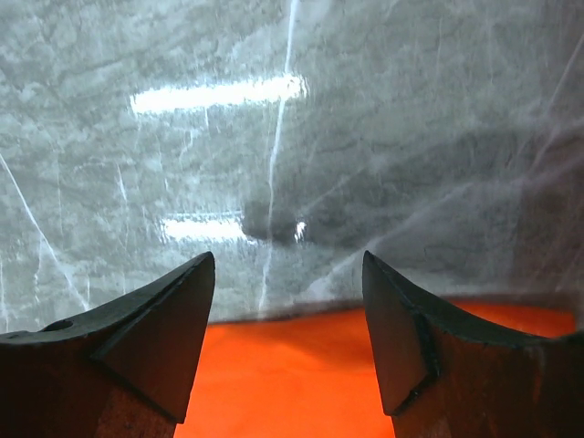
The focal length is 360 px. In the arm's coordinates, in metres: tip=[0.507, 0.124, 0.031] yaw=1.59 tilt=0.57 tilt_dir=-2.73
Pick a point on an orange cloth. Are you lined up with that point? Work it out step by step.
Orange cloth: pixel (297, 378)
Spot straight below the gripper: (295, 247)
Gap right in the image ≈ 0.002 m
Gap up in the image ≈ -0.072 m
Image right, in the arm's axes = (cos(yaw), sin(yaw)) = (cos(1.59), sin(1.59)) = (-0.019, 1.000)
Image up, in the arm's axes = (-sin(yaw), cos(yaw)) = (-1.000, -0.019)
Move = gap right * image right + gap up * image up = 0.002 * (-0.019, 1.000) + (-0.072) * (-1.000, -0.019) = (0.072, 0.003) m
New position = tip + move = (0.507, 0.124) + (0.072, 0.003) = (0.579, 0.127) m
Length of the move = sqrt(0.072^2 + 0.003^2) = 0.072 m
Lined up (within 0.02 m)? 0.072 >= 0.02, so no
